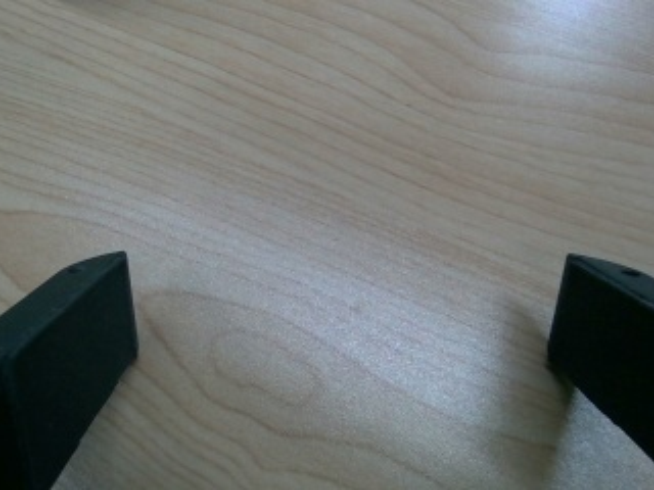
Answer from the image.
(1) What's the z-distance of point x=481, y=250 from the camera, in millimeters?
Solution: 112
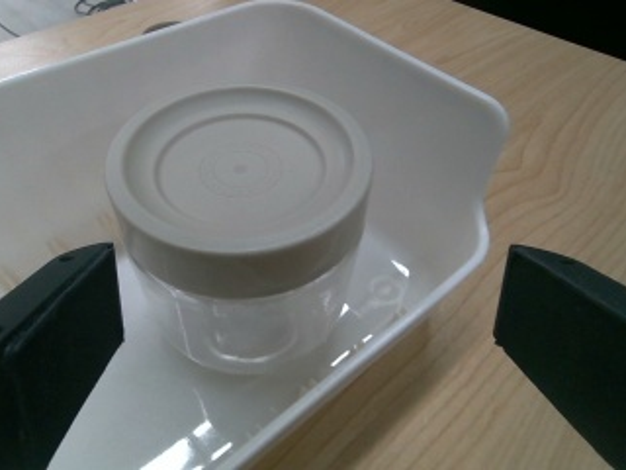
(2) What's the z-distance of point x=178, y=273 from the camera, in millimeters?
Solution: 105
